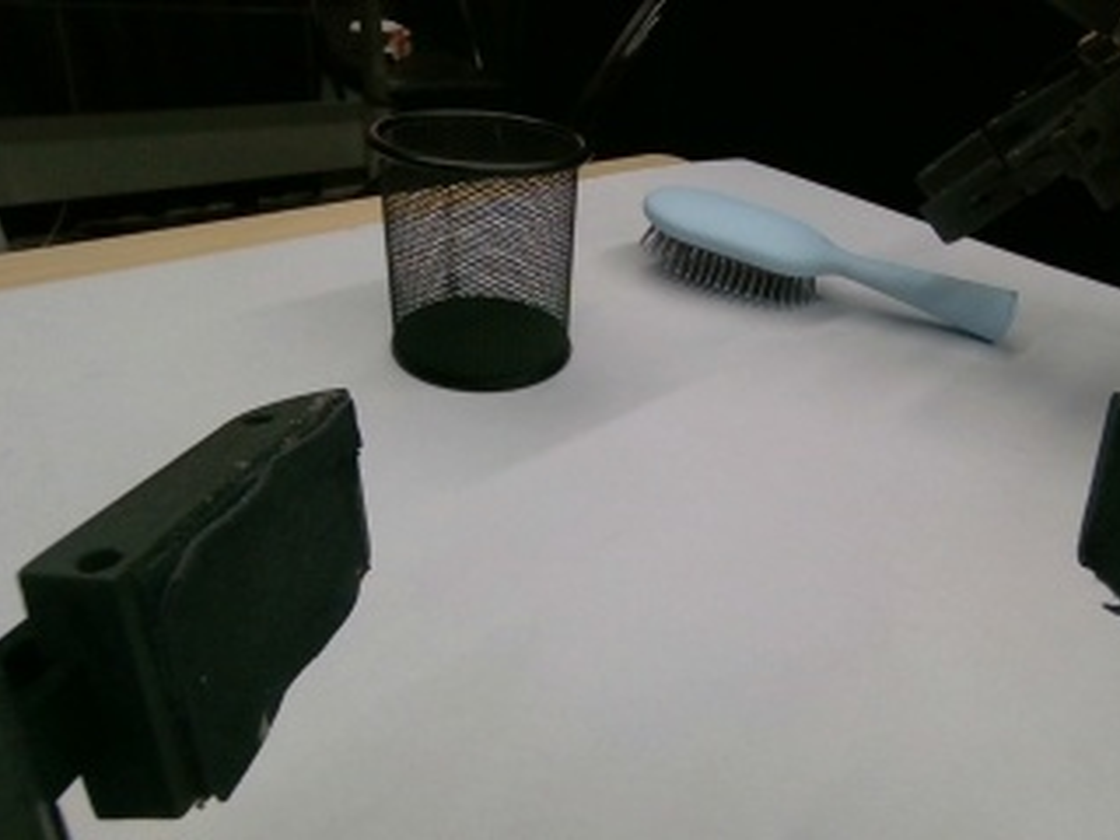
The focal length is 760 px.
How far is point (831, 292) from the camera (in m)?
0.48
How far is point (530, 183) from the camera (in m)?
0.29
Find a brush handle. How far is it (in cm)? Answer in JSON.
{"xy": [971, 306], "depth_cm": 43.9}
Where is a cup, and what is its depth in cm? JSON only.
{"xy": [477, 166], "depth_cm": 27.6}
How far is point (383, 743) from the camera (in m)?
0.19
